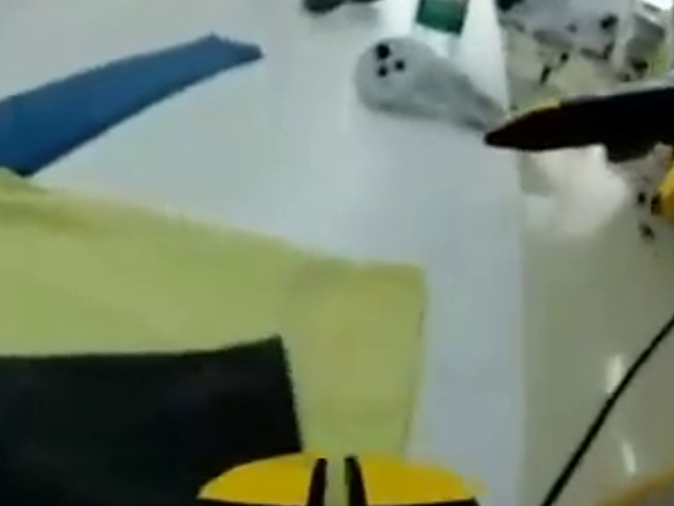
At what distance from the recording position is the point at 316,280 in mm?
215

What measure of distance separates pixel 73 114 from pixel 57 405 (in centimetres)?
24.4

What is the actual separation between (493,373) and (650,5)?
5614 mm

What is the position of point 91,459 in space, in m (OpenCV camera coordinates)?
(-0.080, 0.068, 0.133)

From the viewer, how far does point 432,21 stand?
49.5 centimetres

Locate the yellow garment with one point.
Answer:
(89, 298)

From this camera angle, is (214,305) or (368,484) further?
(214,305)

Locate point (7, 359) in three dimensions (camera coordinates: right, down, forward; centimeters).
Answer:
(-12.7, 4.2, 15.2)

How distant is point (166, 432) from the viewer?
147 mm

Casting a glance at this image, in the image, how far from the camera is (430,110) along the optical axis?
388mm

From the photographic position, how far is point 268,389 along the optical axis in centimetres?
16.8

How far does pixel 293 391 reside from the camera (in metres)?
0.170

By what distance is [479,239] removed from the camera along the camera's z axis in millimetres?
263

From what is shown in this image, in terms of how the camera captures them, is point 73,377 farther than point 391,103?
No

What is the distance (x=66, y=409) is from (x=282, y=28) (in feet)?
1.716

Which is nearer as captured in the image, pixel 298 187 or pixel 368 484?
pixel 368 484

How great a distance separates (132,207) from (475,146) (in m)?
0.253

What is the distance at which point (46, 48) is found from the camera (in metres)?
0.430
